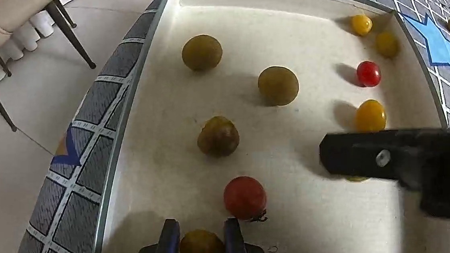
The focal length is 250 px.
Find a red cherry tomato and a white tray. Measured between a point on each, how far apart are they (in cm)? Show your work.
Red cherry tomato: at (245, 195), depth ≈ 11.8 cm
White tray: at (329, 231), depth ≈ 12.3 cm
Difference across the image ≈ 5.7 cm
Depth difference = 12.3 - 11.8 = 0.5 cm
Distance = √(difference across the image² + depth difference²) = √(5.7² + 0.5²) = 5.7 cm
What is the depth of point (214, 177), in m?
0.14
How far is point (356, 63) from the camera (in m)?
0.16
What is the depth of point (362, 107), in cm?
13.1
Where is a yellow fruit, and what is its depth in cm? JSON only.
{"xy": [387, 45], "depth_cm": 15.4}
